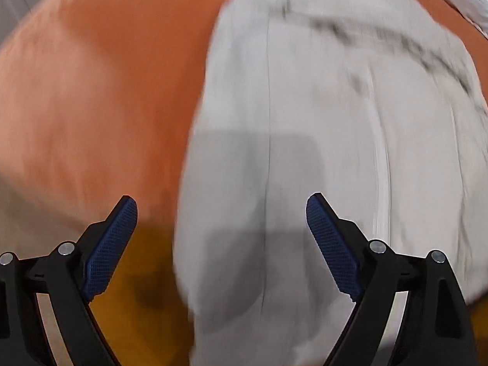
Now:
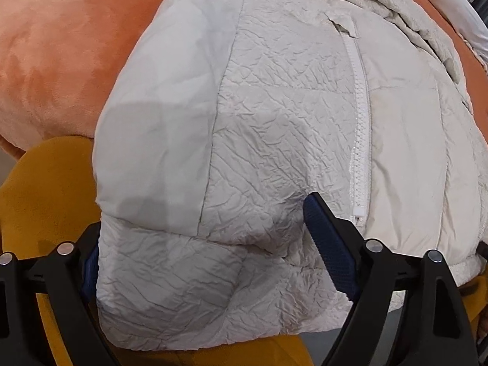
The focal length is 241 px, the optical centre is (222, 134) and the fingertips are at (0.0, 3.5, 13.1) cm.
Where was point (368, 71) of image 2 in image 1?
[386, 134]
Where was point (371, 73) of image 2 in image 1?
[389, 132]
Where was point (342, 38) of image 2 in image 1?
[361, 103]
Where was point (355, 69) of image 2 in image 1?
[374, 138]
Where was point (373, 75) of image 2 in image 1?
[390, 134]
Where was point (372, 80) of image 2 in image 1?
[390, 144]
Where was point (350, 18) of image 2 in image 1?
[368, 68]
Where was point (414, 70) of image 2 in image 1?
[429, 111]
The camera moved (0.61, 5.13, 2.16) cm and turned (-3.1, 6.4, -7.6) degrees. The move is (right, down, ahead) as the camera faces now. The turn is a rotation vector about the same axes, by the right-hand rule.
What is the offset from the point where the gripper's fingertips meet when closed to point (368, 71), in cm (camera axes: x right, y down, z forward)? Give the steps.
Match in image 1: (386, 134)
Lens distortion: too large to triangulate
Depth ≈ 16.5 cm
Right of the camera ≈ 11.9 cm
Down from the camera ≈ -5.1 cm
Offset = (right, down, depth) - fingertips = (11.9, -5.1, 16.5) - (0.0, 3.5, 13.1) = (11.9, -8.6, 3.4) cm
Is that point where the fingertips would close? no
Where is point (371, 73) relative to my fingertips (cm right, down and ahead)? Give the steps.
Match in image 1: (389, 132)
Lens distortion: too large to triangulate
Depth ≈ 16.5 cm
Right of the camera ≈ 12.3 cm
Down from the camera ≈ -5.0 cm
Offset = (right, down, depth) - fingertips = (12.3, -5.0, 16.5) - (0.0, 3.5, 13.1) = (12.3, -8.5, 3.4) cm
Is that point where the fingertips would close? no
